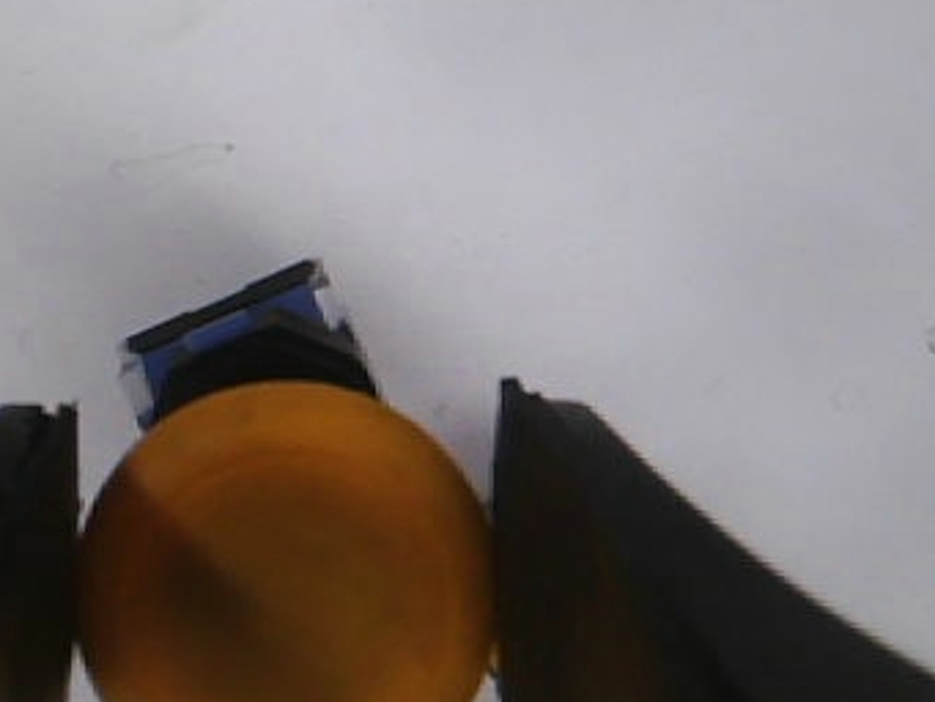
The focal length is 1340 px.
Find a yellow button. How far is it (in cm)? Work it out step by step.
Pixel: (283, 555)
Edges: (80, 593), (489, 593)
Size in the image = 489 − 80 = 409 px
True size ≈ 3.6 cm
Depth = focal length × true size ÷ size in the image = 1340 × 3.6 ÷ 409 = 11.8 cm
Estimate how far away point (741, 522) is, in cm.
27.0
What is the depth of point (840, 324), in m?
0.27
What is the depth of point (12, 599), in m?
0.10
